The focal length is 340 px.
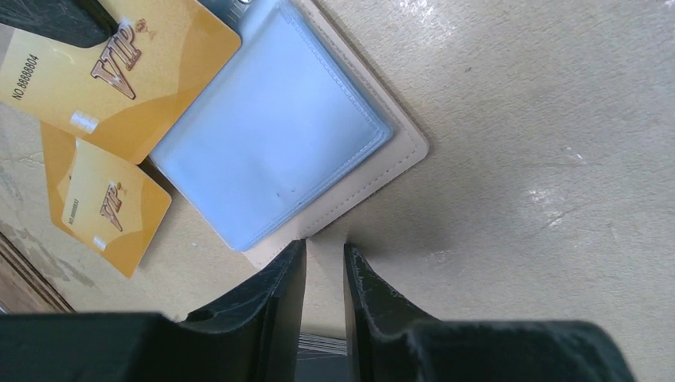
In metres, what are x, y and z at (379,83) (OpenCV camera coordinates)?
(0.012, -0.037, 0.115)

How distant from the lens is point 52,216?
8.11 inches

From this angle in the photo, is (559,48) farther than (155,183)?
No

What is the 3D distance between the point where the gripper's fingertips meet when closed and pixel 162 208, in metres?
0.08

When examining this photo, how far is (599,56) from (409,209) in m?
0.07

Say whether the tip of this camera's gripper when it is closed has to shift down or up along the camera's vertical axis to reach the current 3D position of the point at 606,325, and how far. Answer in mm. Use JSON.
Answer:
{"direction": "down", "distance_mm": 25}

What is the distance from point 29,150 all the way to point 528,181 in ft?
0.86

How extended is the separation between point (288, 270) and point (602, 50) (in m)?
0.11

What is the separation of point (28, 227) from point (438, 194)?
11.31 inches

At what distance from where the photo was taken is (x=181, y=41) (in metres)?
0.12

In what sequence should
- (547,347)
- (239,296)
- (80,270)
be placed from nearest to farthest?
(547,347), (239,296), (80,270)

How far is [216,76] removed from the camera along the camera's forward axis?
12.6 cm

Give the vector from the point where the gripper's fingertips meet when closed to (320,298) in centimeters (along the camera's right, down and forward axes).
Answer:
(-0.3, 2.8, 2.4)

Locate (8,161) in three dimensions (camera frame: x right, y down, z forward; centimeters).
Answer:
(-21.1, -2.0, 21.4)

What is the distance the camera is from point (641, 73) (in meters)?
0.09

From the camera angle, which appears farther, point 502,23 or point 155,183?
point 155,183

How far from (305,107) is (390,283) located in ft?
0.28

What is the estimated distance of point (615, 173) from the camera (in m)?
0.10

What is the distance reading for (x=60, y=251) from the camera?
0.24 meters

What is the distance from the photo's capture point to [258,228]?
15.1 centimetres

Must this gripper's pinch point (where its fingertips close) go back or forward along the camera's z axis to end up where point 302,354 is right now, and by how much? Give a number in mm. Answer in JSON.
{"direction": "forward", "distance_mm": 31}

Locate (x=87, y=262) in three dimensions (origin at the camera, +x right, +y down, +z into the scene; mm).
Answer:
(-178, 48, 236)

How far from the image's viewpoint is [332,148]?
124 millimetres

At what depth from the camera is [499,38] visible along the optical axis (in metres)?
0.10

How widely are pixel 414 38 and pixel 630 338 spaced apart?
13.4 cm

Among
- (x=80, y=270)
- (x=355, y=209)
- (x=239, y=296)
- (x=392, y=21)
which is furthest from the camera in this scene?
(x=80, y=270)

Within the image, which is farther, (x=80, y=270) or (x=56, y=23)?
(x=80, y=270)
